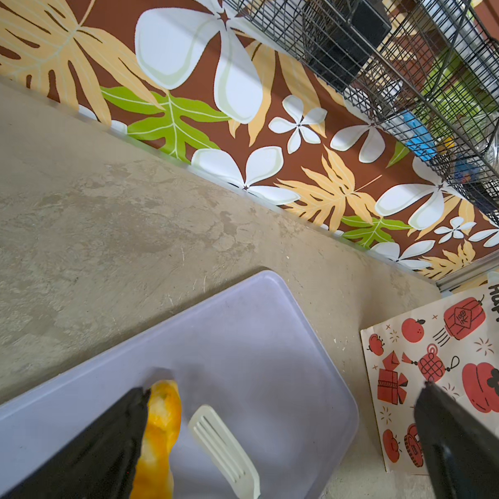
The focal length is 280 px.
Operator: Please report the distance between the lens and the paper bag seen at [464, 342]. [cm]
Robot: 38.5
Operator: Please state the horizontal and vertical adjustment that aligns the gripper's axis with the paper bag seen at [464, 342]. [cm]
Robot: right by 24.2, down by 19.7
